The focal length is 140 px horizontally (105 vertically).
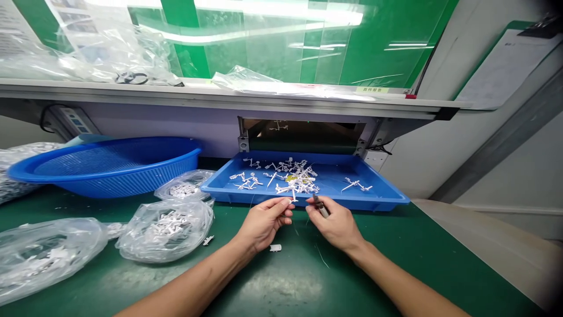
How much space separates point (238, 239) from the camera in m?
0.229

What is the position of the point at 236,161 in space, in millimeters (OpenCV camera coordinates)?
(-212, 19, 586)

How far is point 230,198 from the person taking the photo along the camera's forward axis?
1.287 feet

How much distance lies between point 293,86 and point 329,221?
503 millimetres

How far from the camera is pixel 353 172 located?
0.640m

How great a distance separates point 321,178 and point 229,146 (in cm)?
45.9

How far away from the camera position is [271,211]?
0.271m

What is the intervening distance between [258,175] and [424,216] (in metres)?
0.549

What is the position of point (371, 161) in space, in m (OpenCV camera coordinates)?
(0.385, 0.021, 0.635)

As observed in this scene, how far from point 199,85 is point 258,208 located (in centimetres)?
52.8

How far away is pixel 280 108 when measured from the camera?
1.406 ft

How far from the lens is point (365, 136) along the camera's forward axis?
0.641 metres

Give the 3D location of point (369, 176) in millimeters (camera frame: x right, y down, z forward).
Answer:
(328, 98, 556)

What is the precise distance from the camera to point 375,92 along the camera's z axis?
476 millimetres

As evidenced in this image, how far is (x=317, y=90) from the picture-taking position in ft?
1.446

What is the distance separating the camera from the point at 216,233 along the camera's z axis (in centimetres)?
32.6
